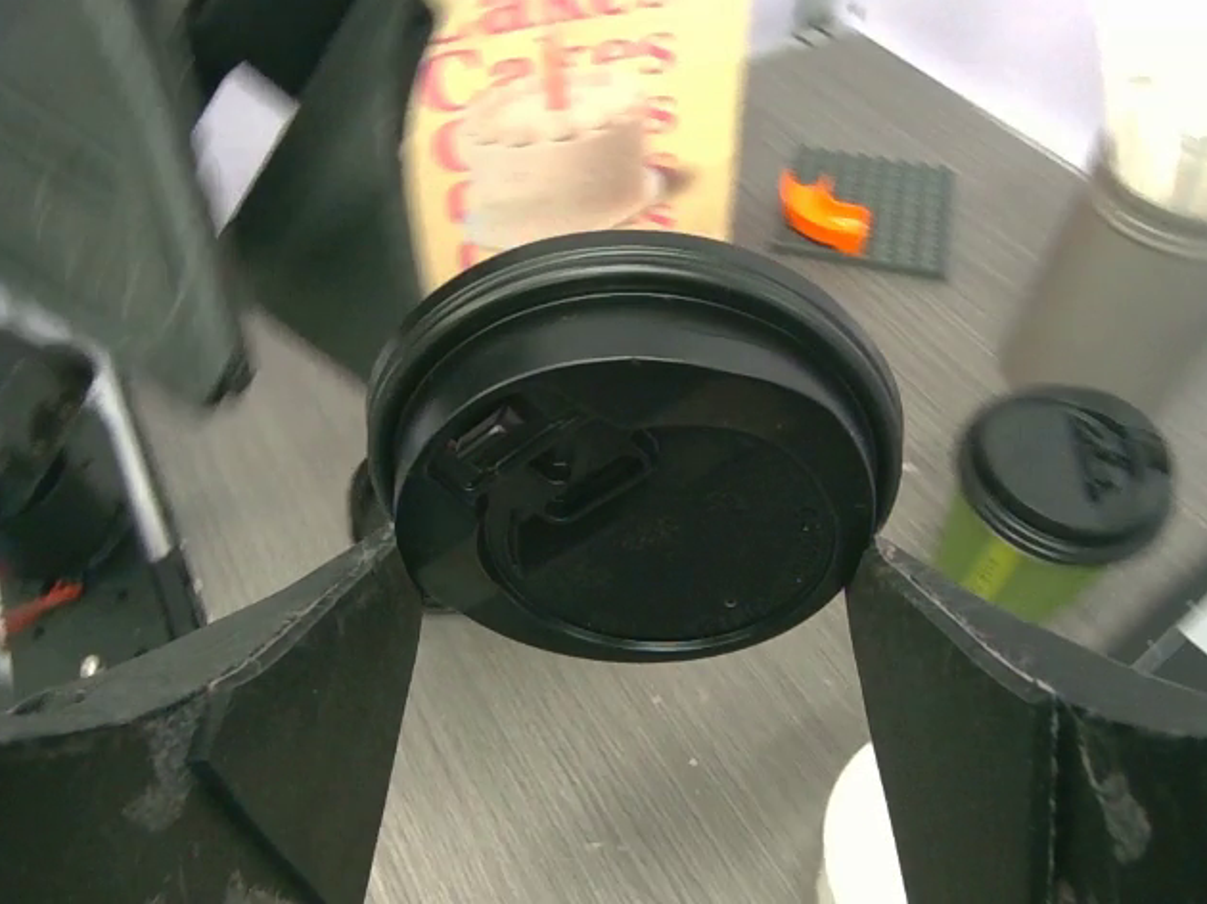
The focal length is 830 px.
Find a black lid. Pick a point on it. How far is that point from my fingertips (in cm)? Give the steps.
Where the fingertips would meet: at (635, 555), depth ≈ 14.9 cm
Black lid: at (1066, 458), depth ≈ 34.9 cm
Ahead = object depth − fingertip depth = 34.9 − 14.9 = 20.0 cm
Right of the fingertips ≈ 17.8 cm
Down from the fingertips ≈ -1.6 cm
Straight-line distance = √(ahead² + right² + down²) = √(20.0² + 17.8² + (-1.6)²) = 26.8 cm
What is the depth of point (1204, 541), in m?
0.456
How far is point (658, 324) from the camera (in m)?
0.106
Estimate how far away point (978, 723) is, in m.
0.093
